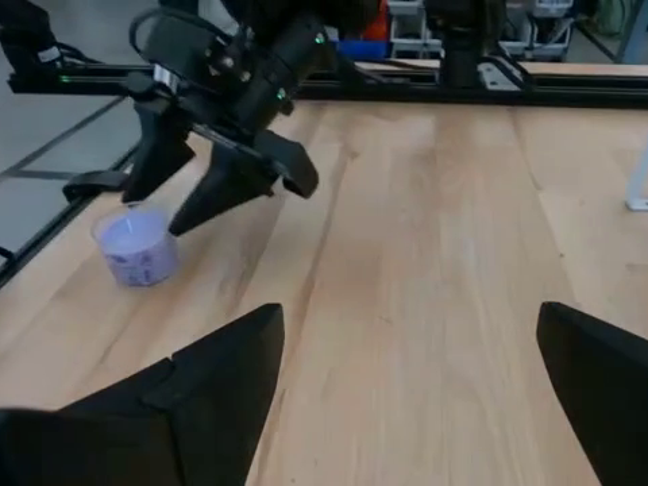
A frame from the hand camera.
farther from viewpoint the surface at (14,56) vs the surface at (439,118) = surface at (14,56)
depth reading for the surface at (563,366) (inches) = 4
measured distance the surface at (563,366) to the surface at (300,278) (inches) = 10
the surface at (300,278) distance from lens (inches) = 13
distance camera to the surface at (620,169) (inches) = 16
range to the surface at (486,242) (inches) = 14
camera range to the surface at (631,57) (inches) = 80
